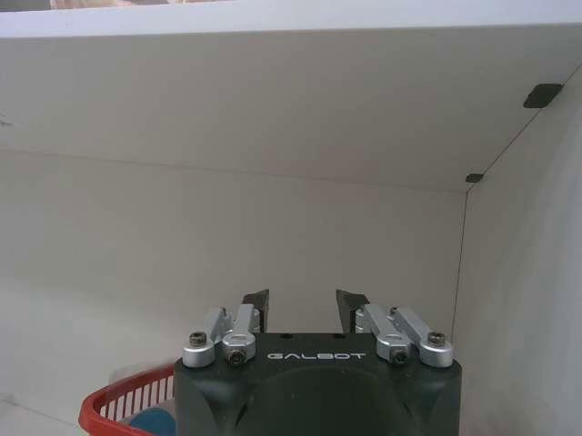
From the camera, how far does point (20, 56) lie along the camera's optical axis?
229 mm

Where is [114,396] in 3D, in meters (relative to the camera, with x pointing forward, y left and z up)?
(0.259, 0.127, -0.129)

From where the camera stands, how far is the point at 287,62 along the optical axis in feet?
0.606

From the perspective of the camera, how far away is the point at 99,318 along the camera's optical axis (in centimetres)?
43.1

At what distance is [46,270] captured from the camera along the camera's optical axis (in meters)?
0.464

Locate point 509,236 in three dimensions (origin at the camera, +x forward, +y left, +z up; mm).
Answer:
(210, -133, -9)

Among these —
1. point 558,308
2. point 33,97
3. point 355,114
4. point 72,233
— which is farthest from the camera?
point 72,233

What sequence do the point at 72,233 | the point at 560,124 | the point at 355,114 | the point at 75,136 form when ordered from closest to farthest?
the point at 560,124
the point at 355,114
the point at 75,136
the point at 72,233

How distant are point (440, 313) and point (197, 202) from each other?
0.289 metres

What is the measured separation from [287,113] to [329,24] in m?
0.091

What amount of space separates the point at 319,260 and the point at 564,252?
24.7 centimetres

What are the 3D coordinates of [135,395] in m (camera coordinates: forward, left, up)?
(0.300, 0.128, -0.148)

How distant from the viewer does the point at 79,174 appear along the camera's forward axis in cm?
47.8

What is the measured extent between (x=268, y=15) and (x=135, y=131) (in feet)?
0.717

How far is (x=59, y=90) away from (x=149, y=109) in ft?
0.225

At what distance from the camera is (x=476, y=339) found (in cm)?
25.2

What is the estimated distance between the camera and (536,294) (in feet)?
0.533

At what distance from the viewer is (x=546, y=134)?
176 mm

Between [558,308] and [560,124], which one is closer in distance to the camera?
[558,308]

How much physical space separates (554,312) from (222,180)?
34.3cm

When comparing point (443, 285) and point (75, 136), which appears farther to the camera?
point (75, 136)

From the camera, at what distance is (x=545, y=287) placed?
15.5 centimetres
